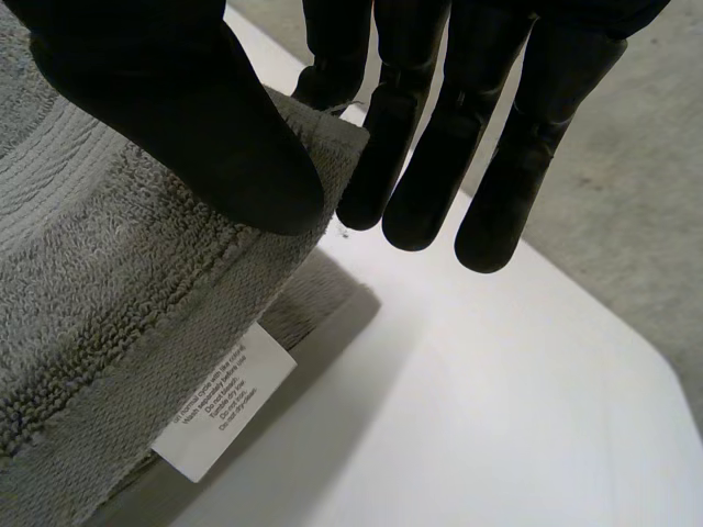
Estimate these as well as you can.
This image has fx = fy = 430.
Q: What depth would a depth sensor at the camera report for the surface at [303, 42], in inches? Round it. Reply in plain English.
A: It's roughly 26 in from the lens.
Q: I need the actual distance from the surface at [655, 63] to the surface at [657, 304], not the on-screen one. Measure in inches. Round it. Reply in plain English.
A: It comes to 12 in.
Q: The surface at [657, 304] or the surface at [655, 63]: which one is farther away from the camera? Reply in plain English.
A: the surface at [657, 304]
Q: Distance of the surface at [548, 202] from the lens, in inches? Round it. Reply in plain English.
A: The surface at [548, 202] sits about 23 in away.
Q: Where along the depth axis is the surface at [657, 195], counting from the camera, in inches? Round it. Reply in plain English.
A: The surface at [657, 195] sits about 20 in away.
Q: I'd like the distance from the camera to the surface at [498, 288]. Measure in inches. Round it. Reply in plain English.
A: Depth: 18 in.
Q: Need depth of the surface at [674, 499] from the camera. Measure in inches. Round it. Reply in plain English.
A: Close to 14 in.
